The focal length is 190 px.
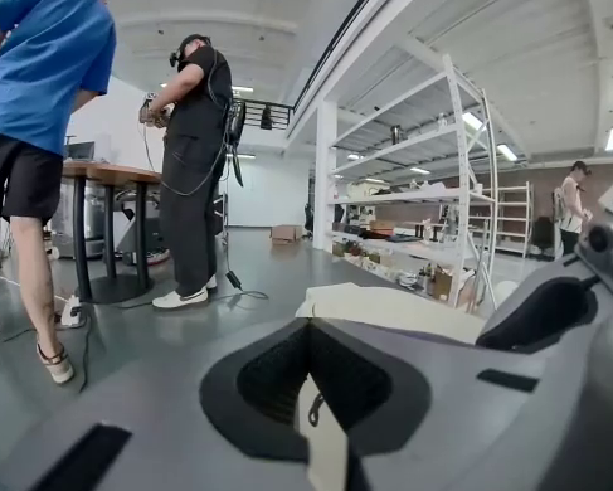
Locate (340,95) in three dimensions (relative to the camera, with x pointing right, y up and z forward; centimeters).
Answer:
(52.3, 225.3, 231.5)

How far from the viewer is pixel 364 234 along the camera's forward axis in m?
1.966

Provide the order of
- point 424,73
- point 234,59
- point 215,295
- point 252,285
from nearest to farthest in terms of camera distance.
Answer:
point 215,295 < point 252,285 < point 424,73 < point 234,59

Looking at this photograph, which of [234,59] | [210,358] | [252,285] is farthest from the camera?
[234,59]

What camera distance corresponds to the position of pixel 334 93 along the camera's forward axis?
7.490 feet

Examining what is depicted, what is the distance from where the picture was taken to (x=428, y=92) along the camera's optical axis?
1062 millimetres

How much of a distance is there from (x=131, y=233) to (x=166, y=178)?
117.4 centimetres

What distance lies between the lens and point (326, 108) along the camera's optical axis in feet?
8.270

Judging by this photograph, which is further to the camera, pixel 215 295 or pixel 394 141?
pixel 394 141

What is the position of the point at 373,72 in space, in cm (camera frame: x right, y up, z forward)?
(96.9, 243.4, 196.9)

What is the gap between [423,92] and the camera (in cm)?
108.0

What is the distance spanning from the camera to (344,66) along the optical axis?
178.1cm

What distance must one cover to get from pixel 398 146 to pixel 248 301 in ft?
5.390

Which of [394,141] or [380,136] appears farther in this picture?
[380,136]

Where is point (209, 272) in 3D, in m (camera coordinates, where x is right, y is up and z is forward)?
(-0.584, -0.173, 1.082)

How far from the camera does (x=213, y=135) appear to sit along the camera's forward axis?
32.49 inches

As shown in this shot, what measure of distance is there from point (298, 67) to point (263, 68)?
1.449 meters

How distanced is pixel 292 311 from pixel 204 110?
1188 millimetres

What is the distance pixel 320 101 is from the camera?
2.549 metres

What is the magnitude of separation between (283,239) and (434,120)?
106.05 inches

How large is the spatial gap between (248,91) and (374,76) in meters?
5.915

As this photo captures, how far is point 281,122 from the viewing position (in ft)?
15.449

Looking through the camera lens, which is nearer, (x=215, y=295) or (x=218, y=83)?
(x=218, y=83)
